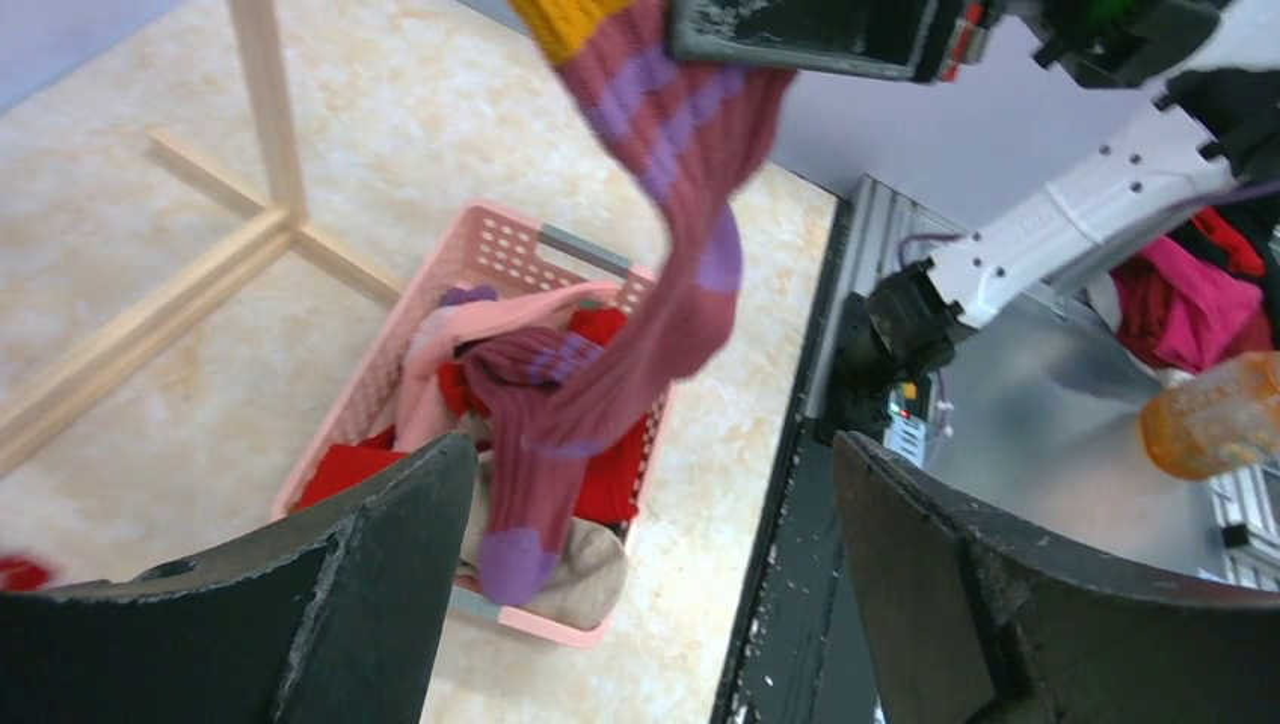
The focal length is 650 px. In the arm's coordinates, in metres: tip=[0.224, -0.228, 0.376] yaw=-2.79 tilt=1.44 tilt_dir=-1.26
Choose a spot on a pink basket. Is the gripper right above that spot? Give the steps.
Pink basket: at (491, 252)
Spot straight below the gripper: (504, 663)
Gap right in the picture ≈ -0.052 m
Gap up in the picture ≈ 0.316 m
Picture right, in the arm's axes = (cos(yaw), sin(yaw)) = (cos(-2.79), sin(-2.79)) = (-0.939, -0.344)
Picture up, in the arm's axes = (-sin(yaw), cos(yaw)) = (0.344, -0.939)
Move = gap right × picture right + gap up × picture up = -0.052 × (-0.939, -0.344) + 0.316 × (0.344, -0.939) = (0.158, -0.279) m
Target = tip + move = (0.224, -0.228) + (0.158, -0.279) = (0.382, -0.507) m
Distance to move = √(0.158² + (-0.279)²) = 0.321 m
Lined up (within 0.02 m)? 0.321 ≥ 0.02, so no
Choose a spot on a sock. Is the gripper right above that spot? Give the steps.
Sock: at (681, 116)
Spot straight below the gripper: (504, 663)
Gap right in the picture ≈ -0.004 m
Gap up in the picture ≈ 0.065 m
Picture right, in the arm's axes = (cos(yaw), sin(yaw)) = (cos(-2.79), sin(-2.79)) = (-0.939, -0.344)
Picture up, in the arm's axes = (-sin(yaw), cos(yaw)) = (0.344, -0.939)
Move = gap right × picture right + gap up × picture up = -0.004 × (-0.939, -0.344) + 0.065 × (0.344, -0.939) = (0.026, -0.060) m
Target = tip + move = (0.224, -0.228) + (0.026, -0.060) = (0.250, -0.288) m
Distance to move = √(0.026² + (-0.060)²) = 0.065 m
Lined up (within 0.02 m)? 0.065 ≥ 0.02, so no
